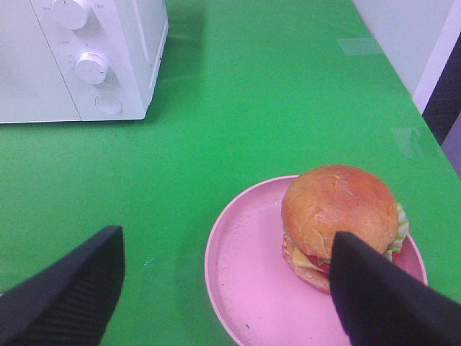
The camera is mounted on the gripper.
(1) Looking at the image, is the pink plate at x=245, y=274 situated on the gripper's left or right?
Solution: right
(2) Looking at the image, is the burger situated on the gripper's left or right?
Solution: right
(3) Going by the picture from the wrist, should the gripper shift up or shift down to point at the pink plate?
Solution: down
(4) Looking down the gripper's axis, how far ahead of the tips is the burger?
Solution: 16 cm
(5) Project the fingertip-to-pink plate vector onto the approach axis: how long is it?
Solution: 20 cm
